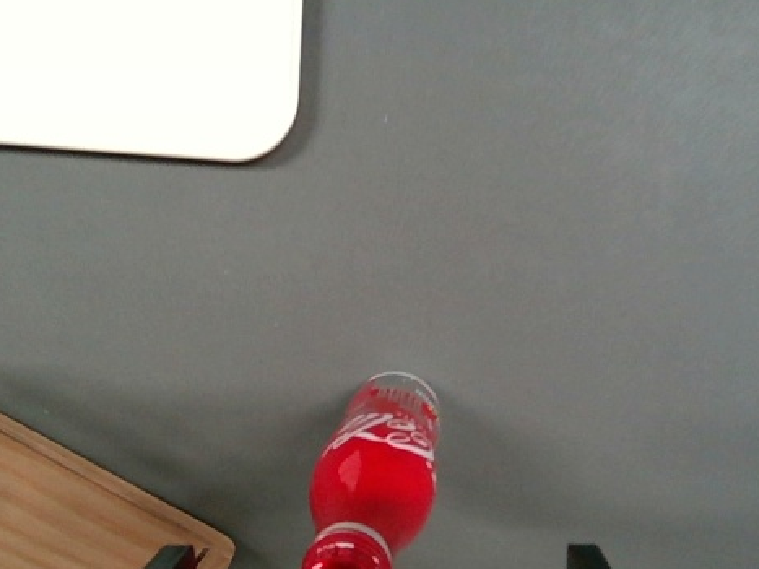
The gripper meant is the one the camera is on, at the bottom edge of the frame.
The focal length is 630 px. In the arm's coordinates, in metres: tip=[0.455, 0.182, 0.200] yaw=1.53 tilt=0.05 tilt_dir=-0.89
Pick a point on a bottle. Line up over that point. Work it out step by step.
Bottle: pixel (371, 488)
Spot straight below the gripper: (403, 417)
Gap right in the image: about -0.010 m
Gap up in the image: about -0.015 m
Image right, in the arm's axes = (cos(yaw), sin(yaw)) = (cos(1.53), sin(1.53)) = (0.041, 0.999)
Image up, in the arm's axes = (-sin(yaw), cos(yaw)) = (-0.999, 0.041)
Move = gap right * image right + gap up * image up = -0.010 * (0.041, 0.999) + (-0.015) * (-0.999, 0.041) = (0.015, -0.011) m
New position = tip + move = (0.455, 0.182) + (0.015, -0.011) = (0.470, 0.171) m
Length of the move = sqrt(0.015^2 + (-0.011)^2) = 0.019 m
Already lined up (within 0.02 m)? 0.019 < 0.02, so yes
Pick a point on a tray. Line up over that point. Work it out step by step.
Tray: pixel (96, 65)
Spot straight below the gripper: (403, 417)
Gap right in the image: about -0.166 m
Gap up in the image: about 0.173 m
Image right, in the arm's axes = (cos(yaw), sin(yaw)) = (cos(1.53), sin(1.53)) = (0.041, 0.999)
Image up, in the arm's axes = (-sin(yaw), cos(yaw)) = (-0.999, 0.041)
Move = gap right * image right + gap up * image up = -0.166 * (0.041, 0.999) + 0.173 * (-0.999, 0.041) = (-0.180, -0.159) m
New position = tip + move = (0.455, 0.182) + (-0.180, -0.159) = (0.275, 0.023) m
Length of the move = sqrt((-0.180)^2 + (-0.159)^2) = 0.240 m
Already lined up (within 0.02 m)? 0.240 >= 0.02, so no
